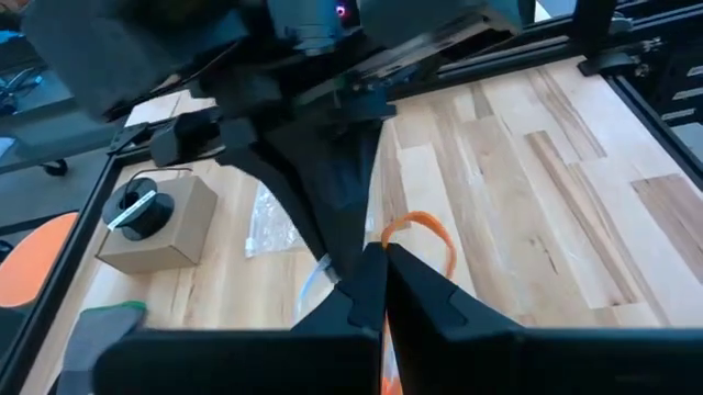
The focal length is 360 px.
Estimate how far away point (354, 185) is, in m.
0.158
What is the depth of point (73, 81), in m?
0.107
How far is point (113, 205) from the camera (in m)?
0.401
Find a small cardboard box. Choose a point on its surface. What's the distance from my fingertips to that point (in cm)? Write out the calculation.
Where the fingertips would meet: at (387, 262), depth ~ 11.0 cm
Small cardboard box: at (169, 250), depth ~ 39.9 cm
Ahead = object depth - fingertip depth = 39.9 - 11.0 = 28.9 cm
Right of the fingertips ~ -21.8 cm
Down from the fingertips ~ 3.7 cm
Distance = sqrt(ahead**2 + right**2 + down**2) = sqrt(28.9**2 + (-21.8)**2 + 3.7**2) = 36.4 cm
